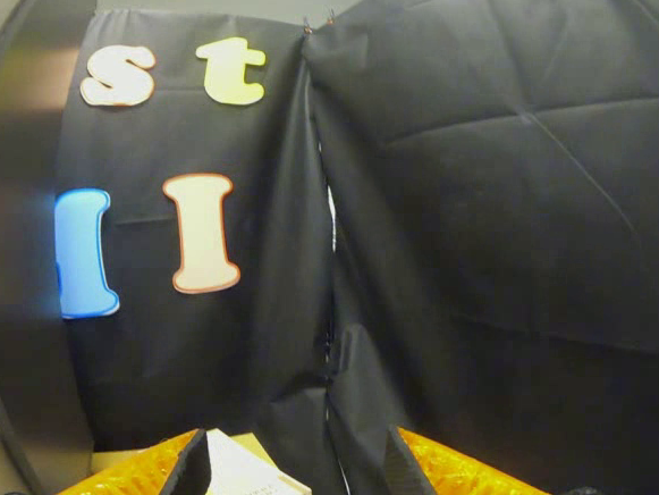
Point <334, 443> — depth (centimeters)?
In this image, the depth of point <334, 443> is roughly 81.8 cm.

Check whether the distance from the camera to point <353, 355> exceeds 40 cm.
Yes.

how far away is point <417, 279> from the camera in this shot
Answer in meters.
Along the camera's viewing axis, point <417, 279> is 0.681 m out.

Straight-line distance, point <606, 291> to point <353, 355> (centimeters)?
Going straight from point <606, 291> to point <353, 355> covers 61.3 cm.

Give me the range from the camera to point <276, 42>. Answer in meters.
The depth of point <276, 42> is 0.934 m.

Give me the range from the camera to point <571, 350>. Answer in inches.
The estimated depth of point <571, 350> from the camera is 16.7 in.

